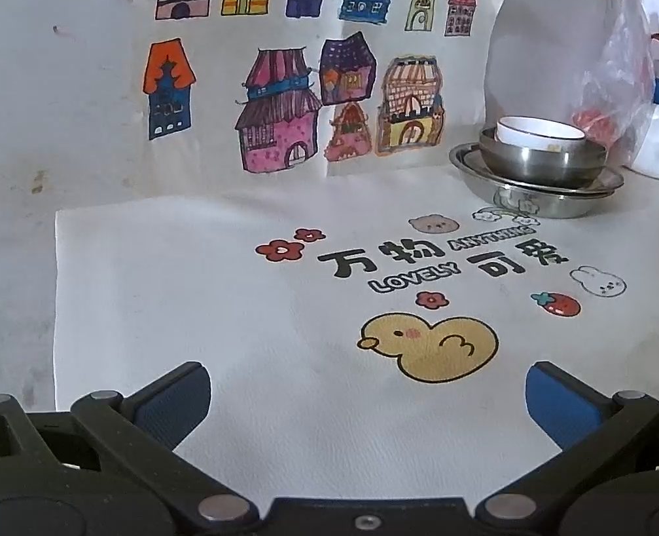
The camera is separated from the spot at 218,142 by 40.8 cm.
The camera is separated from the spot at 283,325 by 25.2 cm.
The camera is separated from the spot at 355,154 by 46.9 cm.
